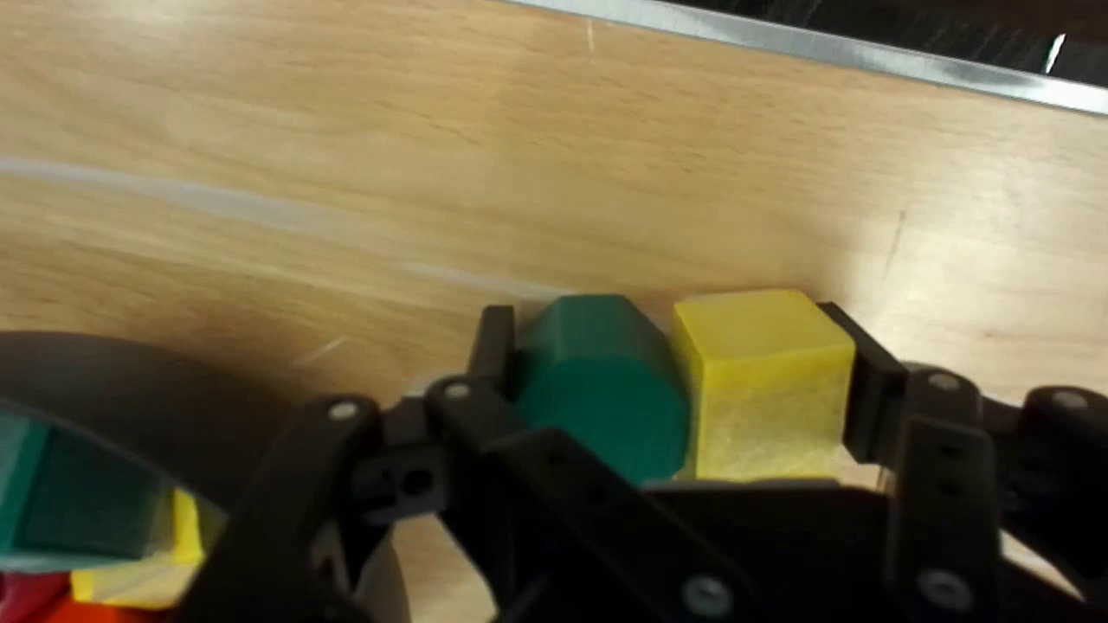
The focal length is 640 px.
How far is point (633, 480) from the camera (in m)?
0.136
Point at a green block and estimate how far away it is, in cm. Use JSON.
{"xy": [598, 388], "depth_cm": 13.0}
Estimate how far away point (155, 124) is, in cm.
15.0
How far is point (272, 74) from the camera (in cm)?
14.4
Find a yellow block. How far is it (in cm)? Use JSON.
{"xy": [763, 351], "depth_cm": 13.0}
